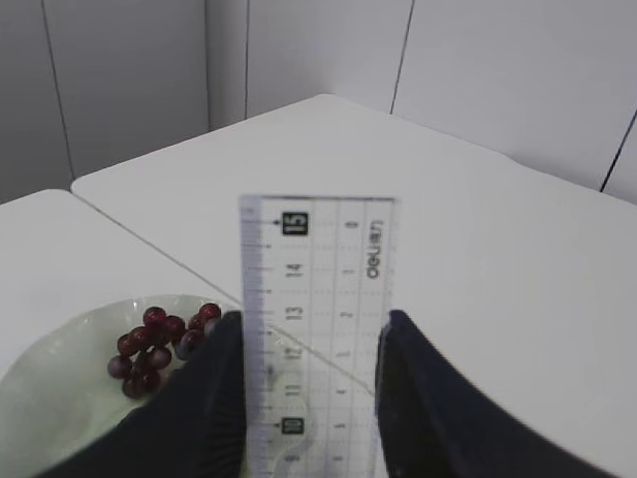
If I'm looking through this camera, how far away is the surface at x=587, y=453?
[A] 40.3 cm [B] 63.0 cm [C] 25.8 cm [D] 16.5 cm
A
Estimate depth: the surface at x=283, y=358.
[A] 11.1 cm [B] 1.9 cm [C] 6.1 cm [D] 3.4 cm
A
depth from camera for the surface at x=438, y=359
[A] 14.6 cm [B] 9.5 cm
B
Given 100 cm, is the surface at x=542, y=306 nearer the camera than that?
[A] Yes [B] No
A
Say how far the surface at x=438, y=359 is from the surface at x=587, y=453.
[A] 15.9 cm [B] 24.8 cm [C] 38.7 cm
C
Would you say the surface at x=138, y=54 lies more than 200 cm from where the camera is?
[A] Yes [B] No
B
